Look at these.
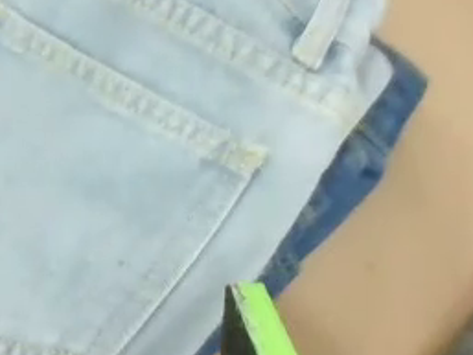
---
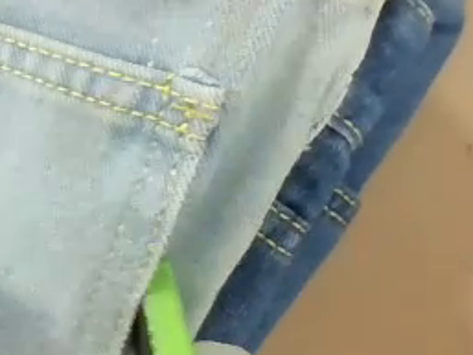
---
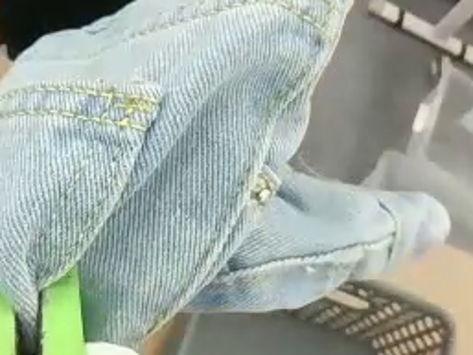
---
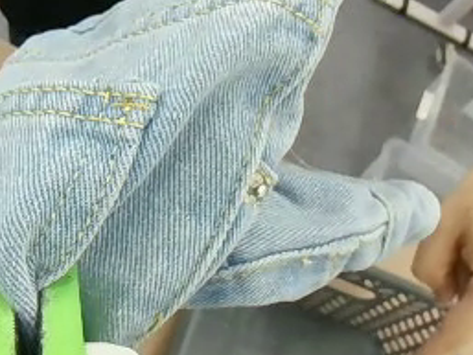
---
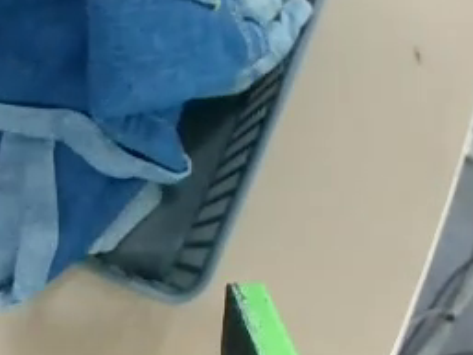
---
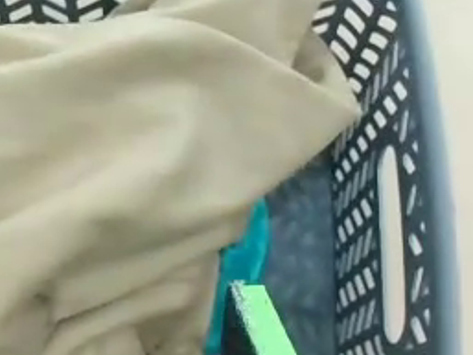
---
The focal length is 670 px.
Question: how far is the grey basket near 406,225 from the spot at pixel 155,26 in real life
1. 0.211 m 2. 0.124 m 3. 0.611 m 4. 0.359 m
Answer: 2

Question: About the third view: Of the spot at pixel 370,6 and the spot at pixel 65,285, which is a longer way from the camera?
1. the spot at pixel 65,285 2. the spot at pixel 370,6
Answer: 2

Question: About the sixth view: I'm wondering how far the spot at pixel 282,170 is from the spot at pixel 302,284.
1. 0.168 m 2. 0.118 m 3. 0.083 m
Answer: 2

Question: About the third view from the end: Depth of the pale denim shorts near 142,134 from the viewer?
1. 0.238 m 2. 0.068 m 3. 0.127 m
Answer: 3

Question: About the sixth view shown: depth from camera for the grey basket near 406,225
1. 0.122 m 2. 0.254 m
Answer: 2

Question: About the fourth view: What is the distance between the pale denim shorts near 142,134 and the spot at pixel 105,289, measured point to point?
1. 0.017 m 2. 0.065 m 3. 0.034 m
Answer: 3

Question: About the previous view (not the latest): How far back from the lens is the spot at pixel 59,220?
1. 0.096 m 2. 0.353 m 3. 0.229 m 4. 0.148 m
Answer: 2

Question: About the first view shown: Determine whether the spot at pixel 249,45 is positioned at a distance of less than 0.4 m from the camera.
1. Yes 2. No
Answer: 1

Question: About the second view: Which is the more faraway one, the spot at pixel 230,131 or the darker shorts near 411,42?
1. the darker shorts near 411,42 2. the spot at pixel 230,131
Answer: 1

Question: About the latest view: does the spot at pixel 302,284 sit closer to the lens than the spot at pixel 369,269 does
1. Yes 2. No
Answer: 2

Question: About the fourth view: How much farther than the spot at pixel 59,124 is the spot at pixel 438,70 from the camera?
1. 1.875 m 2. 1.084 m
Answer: 1

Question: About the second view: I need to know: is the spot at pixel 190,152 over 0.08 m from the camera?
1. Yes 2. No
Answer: 1

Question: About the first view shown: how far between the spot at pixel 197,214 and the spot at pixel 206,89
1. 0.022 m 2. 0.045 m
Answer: 2

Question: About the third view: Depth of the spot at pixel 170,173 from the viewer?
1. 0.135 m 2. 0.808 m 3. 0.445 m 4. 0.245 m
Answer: 1

